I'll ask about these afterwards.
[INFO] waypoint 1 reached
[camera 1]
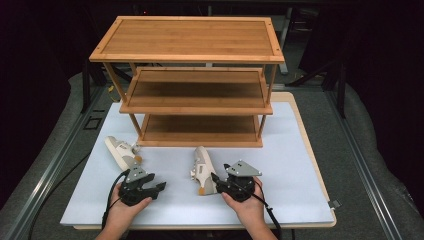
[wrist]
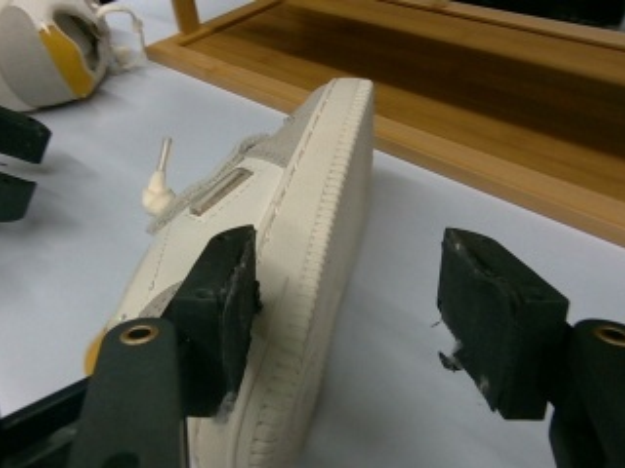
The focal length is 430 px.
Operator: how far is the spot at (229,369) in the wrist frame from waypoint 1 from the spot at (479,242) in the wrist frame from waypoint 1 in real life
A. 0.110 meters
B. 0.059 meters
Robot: B.
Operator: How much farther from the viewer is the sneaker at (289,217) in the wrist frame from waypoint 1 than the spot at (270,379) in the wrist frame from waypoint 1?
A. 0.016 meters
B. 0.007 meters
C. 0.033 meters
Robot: C.
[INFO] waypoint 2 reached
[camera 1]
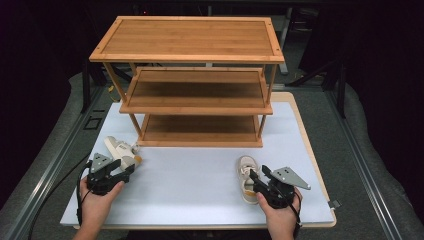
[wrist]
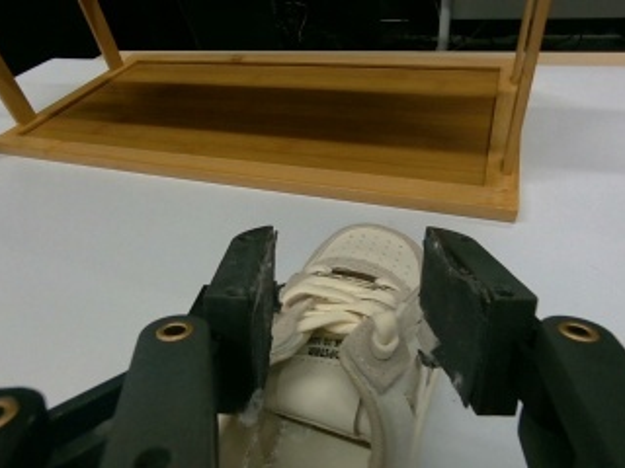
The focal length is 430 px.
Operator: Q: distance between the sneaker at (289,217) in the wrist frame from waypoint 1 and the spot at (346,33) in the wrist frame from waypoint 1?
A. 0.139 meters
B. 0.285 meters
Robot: B.
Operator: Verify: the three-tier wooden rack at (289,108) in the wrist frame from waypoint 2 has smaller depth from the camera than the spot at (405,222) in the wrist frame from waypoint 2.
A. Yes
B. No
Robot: B.
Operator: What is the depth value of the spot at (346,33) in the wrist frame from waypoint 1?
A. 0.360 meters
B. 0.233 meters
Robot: A.
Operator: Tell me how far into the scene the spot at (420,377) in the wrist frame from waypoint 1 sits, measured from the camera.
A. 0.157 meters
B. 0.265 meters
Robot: A.
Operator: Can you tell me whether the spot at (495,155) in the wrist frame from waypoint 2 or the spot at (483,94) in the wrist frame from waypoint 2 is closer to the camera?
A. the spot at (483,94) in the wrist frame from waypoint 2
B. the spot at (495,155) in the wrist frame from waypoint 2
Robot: B.
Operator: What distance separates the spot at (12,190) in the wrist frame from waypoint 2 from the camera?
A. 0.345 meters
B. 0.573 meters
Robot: A.
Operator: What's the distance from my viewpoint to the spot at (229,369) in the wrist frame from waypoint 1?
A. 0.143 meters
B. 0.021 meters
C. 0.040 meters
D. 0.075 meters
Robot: D.
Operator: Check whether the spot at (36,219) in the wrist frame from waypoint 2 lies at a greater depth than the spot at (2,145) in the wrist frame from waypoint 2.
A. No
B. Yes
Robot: A.
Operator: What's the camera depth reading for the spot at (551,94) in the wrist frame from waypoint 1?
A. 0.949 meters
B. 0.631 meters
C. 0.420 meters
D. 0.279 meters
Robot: D.
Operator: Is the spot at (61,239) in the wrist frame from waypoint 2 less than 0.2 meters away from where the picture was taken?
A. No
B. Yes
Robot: A.
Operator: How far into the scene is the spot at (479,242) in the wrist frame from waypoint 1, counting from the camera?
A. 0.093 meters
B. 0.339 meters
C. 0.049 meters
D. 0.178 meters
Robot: A.
